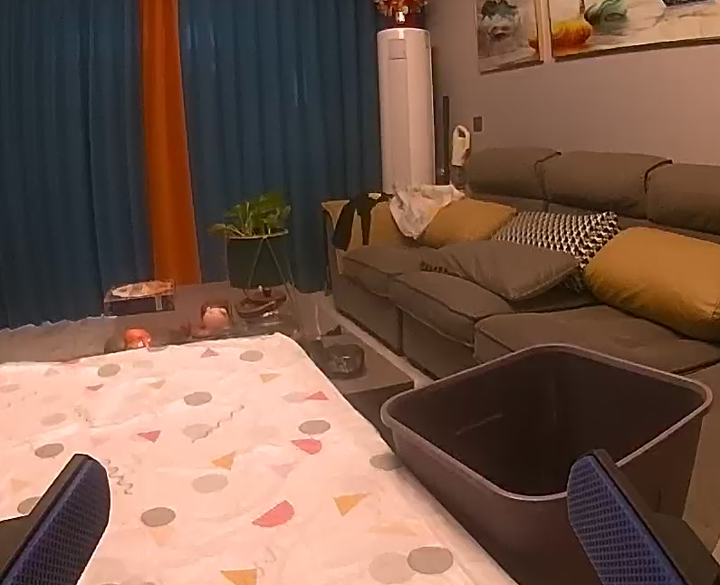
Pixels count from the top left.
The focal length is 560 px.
The estimated depth of the dark grey trash bin located at (x=549, y=432) from the camera is 0.6m.
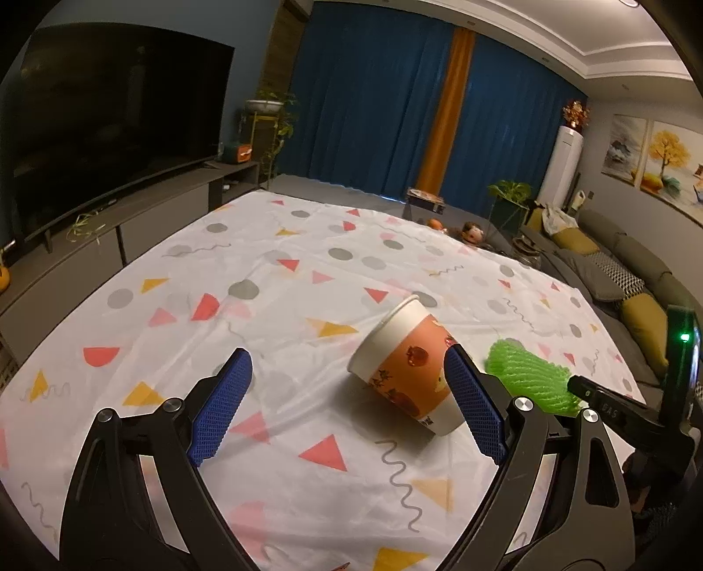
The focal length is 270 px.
The estimated depth of the spot at (x=193, y=125) from the camera is 1.2m.
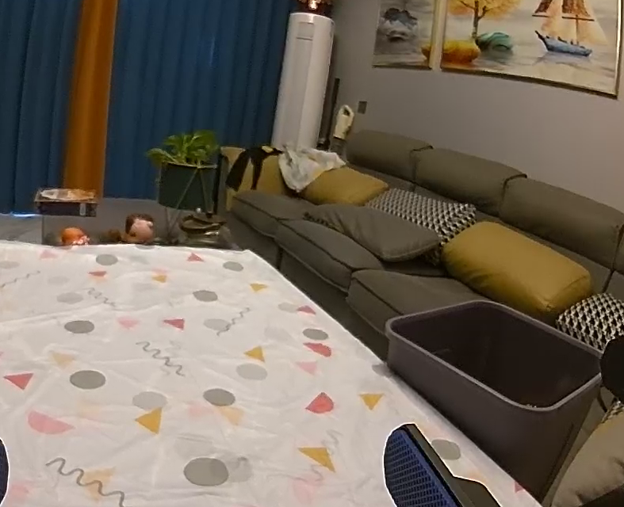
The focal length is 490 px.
The estimated depth of the spot at (x=115, y=89) from the camera is 3.0m.
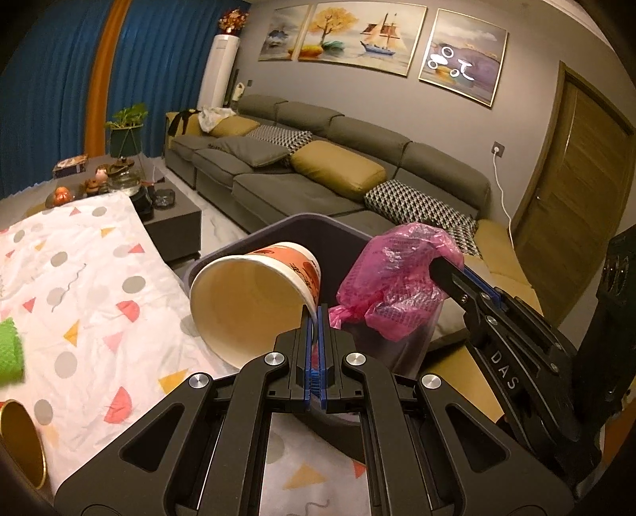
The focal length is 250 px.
The estimated depth of the spot at (x=247, y=54) from the camera is 2.3m.
